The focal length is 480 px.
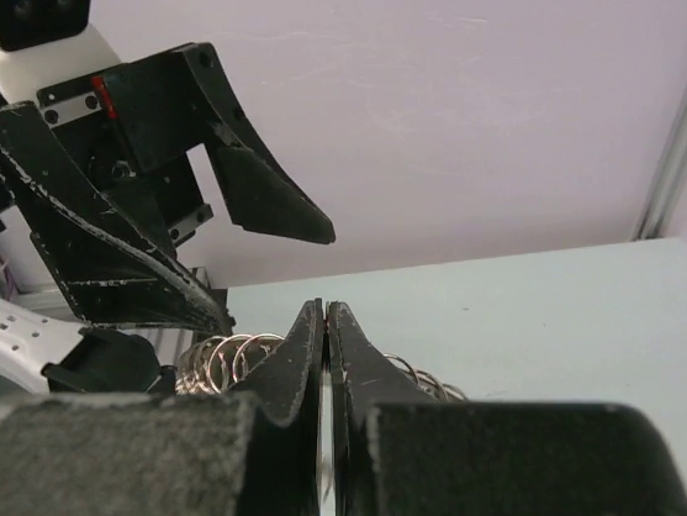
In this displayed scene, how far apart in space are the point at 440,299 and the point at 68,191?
1.784 feet

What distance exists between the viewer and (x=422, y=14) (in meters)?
0.574

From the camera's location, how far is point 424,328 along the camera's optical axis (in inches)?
24.50

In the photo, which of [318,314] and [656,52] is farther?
[656,52]

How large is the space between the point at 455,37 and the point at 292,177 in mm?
275

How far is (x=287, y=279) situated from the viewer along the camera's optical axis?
30.60 inches

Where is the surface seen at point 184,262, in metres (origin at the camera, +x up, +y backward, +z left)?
(-0.007, -0.739, 0.246)

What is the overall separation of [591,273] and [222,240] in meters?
0.540

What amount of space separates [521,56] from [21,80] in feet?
1.912

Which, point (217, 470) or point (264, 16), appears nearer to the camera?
point (217, 470)

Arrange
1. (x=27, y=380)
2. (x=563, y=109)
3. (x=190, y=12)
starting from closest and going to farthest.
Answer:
1. (x=27, y=380)
2. (x=190, y=12)
3. (x=563, y=109)

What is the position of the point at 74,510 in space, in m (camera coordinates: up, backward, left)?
(-0.016, -0.030, 0.017)

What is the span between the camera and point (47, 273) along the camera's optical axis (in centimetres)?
73.5

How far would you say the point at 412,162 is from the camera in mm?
685

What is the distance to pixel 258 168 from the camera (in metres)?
0.246

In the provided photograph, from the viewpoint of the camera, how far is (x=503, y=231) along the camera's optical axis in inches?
30.43

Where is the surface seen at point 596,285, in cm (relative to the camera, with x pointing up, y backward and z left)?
(-3.8, -67.5, -35.1)

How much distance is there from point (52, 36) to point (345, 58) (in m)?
0.438

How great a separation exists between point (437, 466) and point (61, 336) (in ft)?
1.514

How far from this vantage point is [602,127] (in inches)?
27.07

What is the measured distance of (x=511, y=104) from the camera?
25.68 inches

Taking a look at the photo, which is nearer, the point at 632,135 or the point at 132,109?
the point at 132,109

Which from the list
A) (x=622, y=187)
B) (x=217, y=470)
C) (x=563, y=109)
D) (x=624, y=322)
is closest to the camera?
(x=217, y=470)
